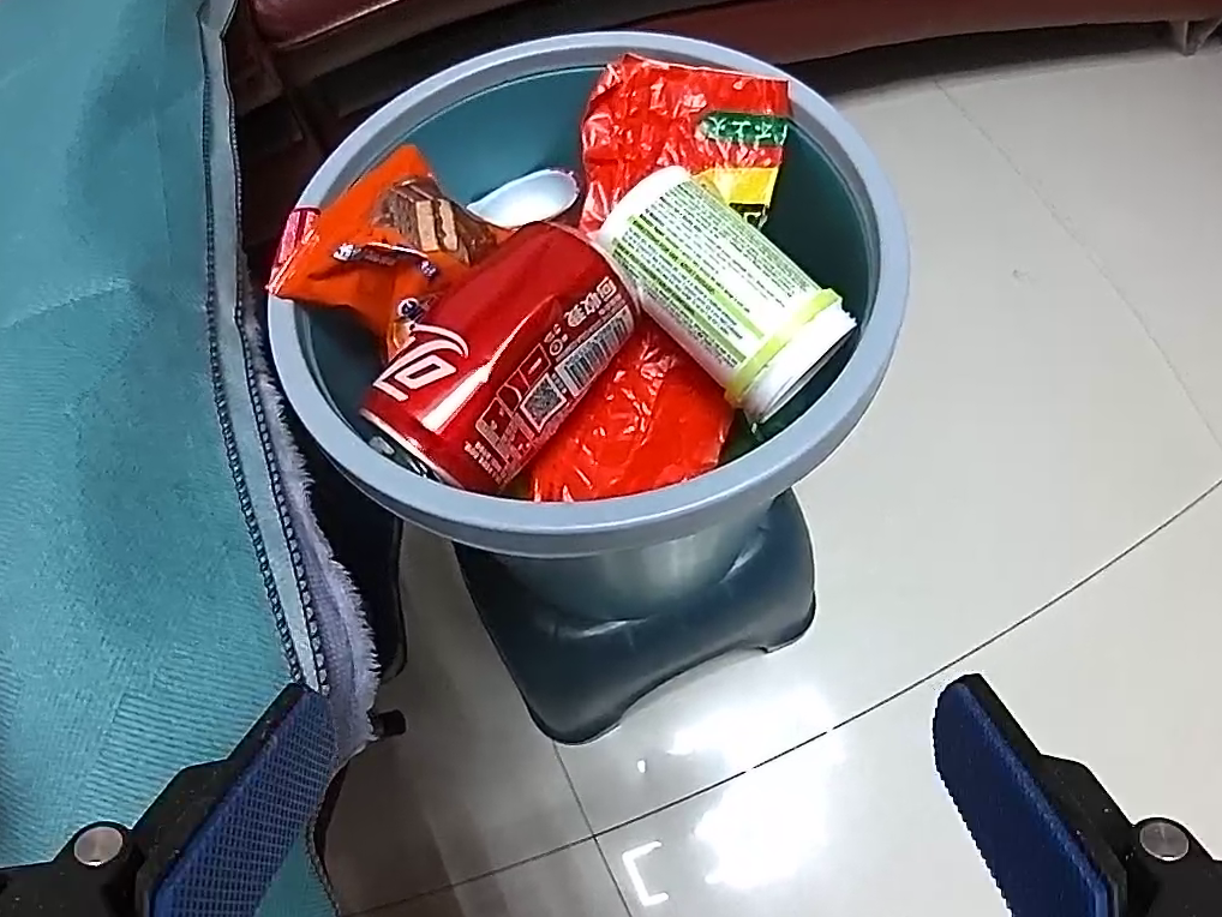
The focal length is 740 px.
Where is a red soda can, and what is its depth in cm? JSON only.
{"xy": [503, 365], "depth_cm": 23.0}
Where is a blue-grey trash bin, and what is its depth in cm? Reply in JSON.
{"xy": [887, 239], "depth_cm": 24.3}
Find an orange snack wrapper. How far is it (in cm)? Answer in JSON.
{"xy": [359, 239], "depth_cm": 24.2}
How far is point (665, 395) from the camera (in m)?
0.282
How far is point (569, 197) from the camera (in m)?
0.322
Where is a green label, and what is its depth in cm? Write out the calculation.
Pixel: (719, 287)
Edge pixels: (673, 337), (763, 234)
Size in pixels = sqrt((763 - 673)**2 + (337 - 234)**2) = 137 px
Physical size ~ 4.9 cm
Depth = focal length * physical size / size in pixels = 740 * 4.9 / 137 = 26.5 cm
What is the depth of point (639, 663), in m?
0.510
